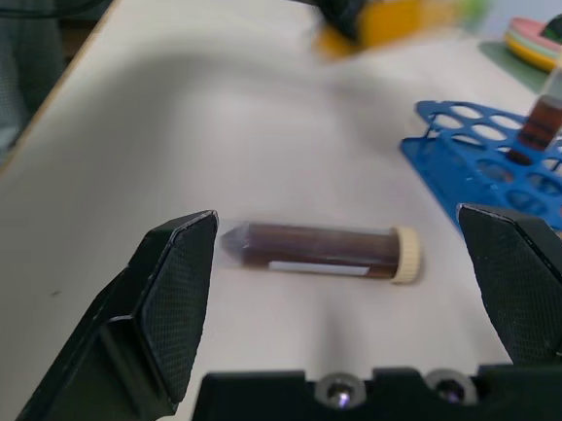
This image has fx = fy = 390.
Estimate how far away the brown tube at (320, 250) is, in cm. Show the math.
Actual span ~ 2.6 cm
Opposite edges: (320, 273), (322, 227)
Apparent span = sqrt((322 - 320)**2 + (273 - 227)**2) = 46 px
Depth = focal length * actual span / apparent span = 390 * 2.6 / 46 = 22.0 cm
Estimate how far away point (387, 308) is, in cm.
20.7
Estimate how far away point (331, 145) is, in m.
0.317
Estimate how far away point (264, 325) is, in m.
0.186
